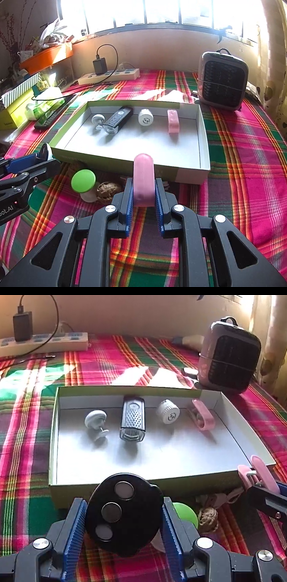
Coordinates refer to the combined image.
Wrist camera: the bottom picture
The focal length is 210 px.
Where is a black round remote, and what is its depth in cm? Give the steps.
Location: (122, 514)
Opposite edges: (90, 496), (157, 532)
Span in pixels = √((157 - 90)² + (532 - 496)²) = 76 px
Actual span ≈ 4.2 cm
Distance = focal length × actual span / span in pixels = 210 × 4.2 / 76 = 11.6 cm
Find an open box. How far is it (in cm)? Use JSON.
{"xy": [68, 491], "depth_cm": 15.2}
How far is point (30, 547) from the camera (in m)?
0.072
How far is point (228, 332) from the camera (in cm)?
28.2
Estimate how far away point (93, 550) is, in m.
0.152
